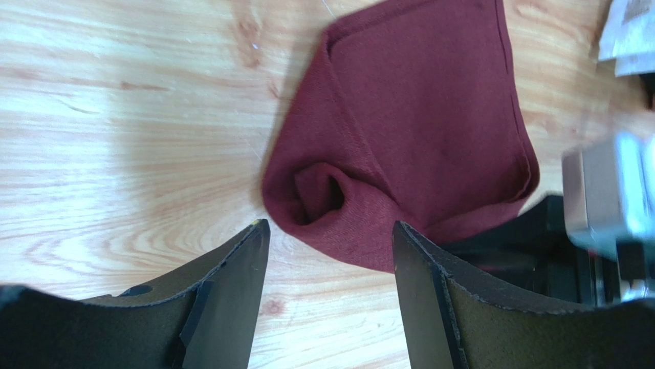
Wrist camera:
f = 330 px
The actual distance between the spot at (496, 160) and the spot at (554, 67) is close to 12.0 centimeters.
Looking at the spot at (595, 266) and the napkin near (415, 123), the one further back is the napkin near (415, 123).
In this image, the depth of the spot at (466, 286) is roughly 7.8 centimeters.
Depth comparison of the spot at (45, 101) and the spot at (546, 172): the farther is the spot at (546, 172).
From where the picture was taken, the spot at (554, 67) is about 32.8 centimeters away.
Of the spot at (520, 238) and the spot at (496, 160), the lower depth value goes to the spot at (520, 238).
